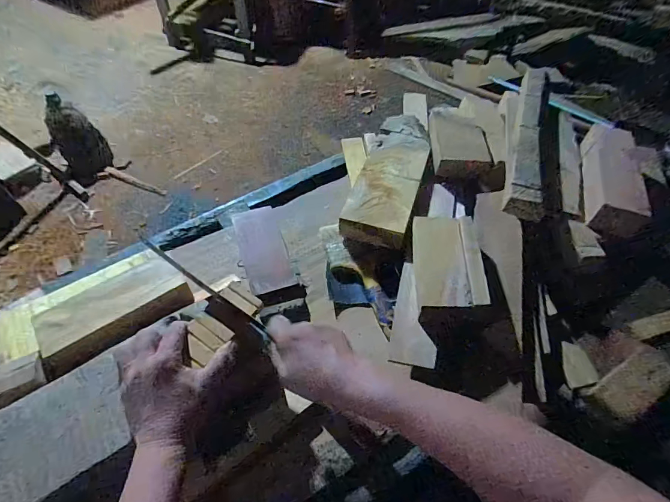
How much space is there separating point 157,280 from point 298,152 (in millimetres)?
1465

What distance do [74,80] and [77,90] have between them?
13.6 cm

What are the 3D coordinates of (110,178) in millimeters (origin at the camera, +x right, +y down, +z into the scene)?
(-1015, -329, 1737)

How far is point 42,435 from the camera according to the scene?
0.39 metres

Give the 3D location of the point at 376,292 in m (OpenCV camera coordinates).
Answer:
(0.061, 0.060, 0.563)

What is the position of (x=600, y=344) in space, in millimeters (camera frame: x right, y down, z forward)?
(337, 119, 488)

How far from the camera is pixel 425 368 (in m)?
0.47

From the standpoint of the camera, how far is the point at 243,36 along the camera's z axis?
238.8 centimetres

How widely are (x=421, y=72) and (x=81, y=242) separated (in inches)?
74.57

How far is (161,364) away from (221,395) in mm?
112

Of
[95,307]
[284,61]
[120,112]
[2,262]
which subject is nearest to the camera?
[95,307]

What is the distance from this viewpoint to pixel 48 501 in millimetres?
361

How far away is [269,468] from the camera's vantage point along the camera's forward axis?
0.44m

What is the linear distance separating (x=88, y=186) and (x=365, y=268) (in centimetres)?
161.8

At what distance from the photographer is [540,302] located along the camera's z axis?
0.52m

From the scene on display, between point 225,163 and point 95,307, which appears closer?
point 95,307

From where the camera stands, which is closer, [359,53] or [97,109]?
[97,109]

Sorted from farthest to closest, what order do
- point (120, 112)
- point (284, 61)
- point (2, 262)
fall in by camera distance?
point (284, 61)
point (120, 112)
point (2, 262)

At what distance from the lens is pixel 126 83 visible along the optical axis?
2.25 meters

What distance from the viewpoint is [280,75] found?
2.37 metres

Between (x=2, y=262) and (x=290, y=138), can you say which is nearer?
(x=2, y=262)

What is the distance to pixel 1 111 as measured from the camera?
2067mm

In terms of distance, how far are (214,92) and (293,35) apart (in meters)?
0.66
